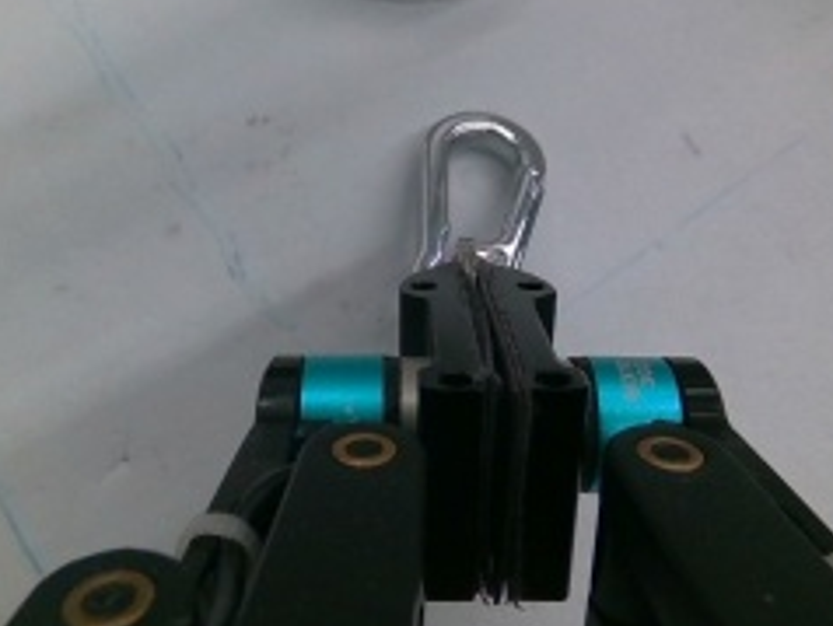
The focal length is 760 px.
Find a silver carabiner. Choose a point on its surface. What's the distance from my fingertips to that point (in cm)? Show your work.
Where the fingertips would meet: at (460, 344), depth ≈ 11.4 cm
Silver carabiner: at (481, 131), depth ≈ 14.9 cm
Ahead = object depth - fingertip depth = 14.9 - 11.4 = 3.5 cm
Right of the fingertips ≈ 0.7 cm
Down from the fingertips ≈ -3.9 cm
Distance = √(ahead² + right² + down²) = √(3.5² + 0.7² + (-3.9)²) = 5.3 cm
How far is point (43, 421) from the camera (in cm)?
12.6
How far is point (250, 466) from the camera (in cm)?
7.9
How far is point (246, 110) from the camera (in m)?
0.144
